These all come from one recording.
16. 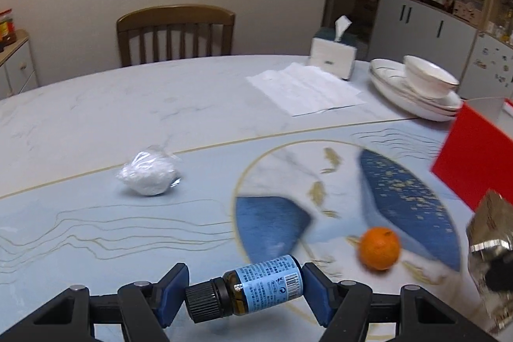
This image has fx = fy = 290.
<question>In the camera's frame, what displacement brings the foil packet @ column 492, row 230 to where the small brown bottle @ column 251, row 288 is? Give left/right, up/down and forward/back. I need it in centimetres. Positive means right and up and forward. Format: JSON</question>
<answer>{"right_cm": -15.0, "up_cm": -2.3, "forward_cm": 0.2}</answer>
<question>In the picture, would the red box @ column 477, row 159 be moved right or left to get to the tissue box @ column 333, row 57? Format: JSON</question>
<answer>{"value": "left"}</answer>
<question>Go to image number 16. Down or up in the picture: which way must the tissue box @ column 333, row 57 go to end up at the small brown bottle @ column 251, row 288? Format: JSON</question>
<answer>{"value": "down"}</answer>
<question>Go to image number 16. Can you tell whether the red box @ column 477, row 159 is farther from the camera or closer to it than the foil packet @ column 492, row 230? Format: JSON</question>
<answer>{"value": "farther"}</answer>
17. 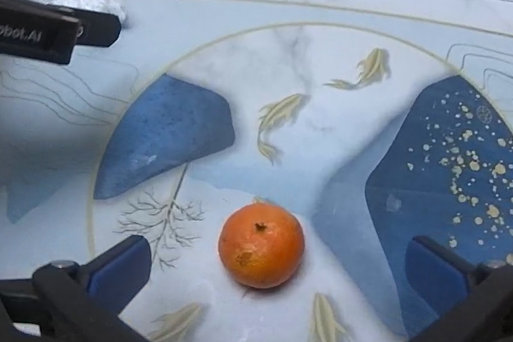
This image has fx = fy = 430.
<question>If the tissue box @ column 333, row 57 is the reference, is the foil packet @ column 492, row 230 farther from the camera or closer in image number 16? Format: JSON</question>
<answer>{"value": "closer"}</answer>
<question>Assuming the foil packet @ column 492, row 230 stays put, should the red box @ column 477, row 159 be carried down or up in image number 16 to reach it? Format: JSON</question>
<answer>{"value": "down"}</answer>
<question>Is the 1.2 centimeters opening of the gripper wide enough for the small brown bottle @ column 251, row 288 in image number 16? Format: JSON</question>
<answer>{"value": false}</answer>
